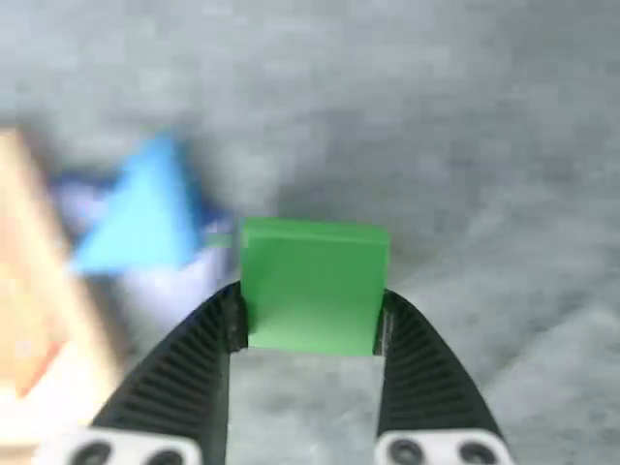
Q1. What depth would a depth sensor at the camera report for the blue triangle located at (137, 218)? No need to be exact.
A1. 0.11 m

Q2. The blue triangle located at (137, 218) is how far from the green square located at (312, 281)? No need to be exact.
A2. 0.05 m

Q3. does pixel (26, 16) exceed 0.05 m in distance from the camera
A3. Yes

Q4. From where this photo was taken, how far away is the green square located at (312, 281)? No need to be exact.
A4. 0.11 m

